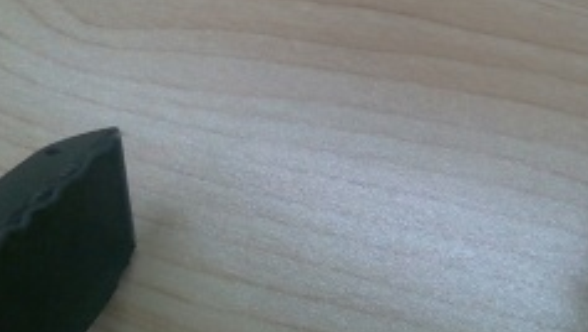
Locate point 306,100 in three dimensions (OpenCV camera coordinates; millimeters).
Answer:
(3, -13, 109)

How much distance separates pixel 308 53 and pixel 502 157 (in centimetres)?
4.5

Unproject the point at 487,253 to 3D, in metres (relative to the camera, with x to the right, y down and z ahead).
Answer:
(0.034, 0.016, 0.095)

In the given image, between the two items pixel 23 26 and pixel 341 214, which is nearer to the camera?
pixel 341 214

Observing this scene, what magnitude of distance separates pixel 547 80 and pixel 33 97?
10.5 cm

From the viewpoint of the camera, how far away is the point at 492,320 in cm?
9.1

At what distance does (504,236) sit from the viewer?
0.313ft

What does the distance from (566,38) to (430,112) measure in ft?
0.117

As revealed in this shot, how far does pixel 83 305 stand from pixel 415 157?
0.061 m

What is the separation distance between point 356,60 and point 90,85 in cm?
5.5

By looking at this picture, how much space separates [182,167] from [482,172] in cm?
5.7

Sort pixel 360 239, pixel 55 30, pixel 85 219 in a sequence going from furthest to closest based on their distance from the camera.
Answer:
pixel 55 30
pixel 360 239
pixel 85 219

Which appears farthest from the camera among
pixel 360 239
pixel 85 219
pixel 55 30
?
pixel 55 30

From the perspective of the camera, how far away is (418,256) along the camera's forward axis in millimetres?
96

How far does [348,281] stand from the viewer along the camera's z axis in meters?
0.095

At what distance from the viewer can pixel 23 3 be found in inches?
4.88

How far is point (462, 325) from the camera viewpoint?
0.091m

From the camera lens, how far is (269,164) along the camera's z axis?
10.4cm

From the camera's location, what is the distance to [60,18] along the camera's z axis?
0.399ft

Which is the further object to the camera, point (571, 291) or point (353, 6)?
point (353, 6)

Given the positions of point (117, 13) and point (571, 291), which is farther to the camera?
point (117, 13)

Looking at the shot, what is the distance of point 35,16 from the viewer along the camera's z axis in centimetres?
12.2

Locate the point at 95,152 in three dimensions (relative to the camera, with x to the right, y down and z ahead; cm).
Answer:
(-2.7, -0.2, 7.7)
